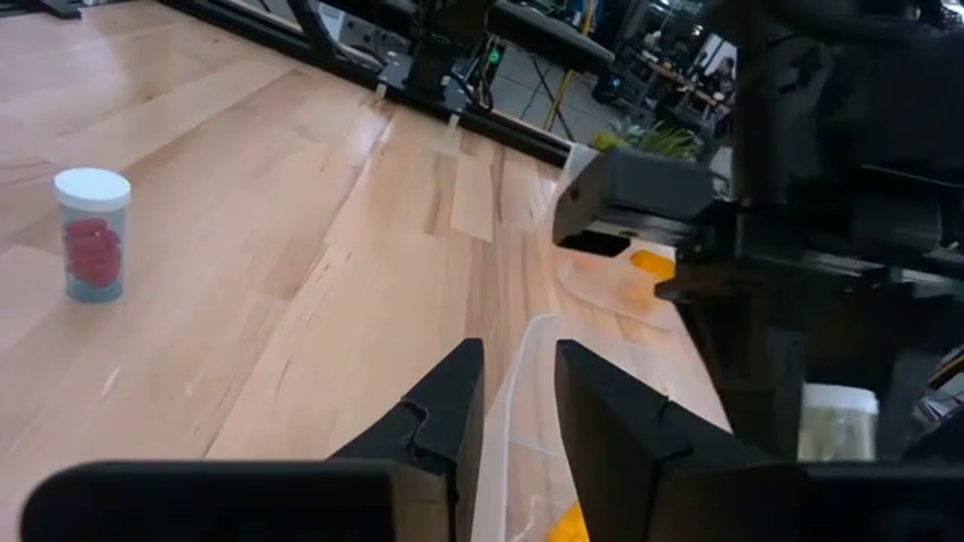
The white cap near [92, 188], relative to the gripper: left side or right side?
Left
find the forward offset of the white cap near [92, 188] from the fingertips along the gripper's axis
About 4.5in
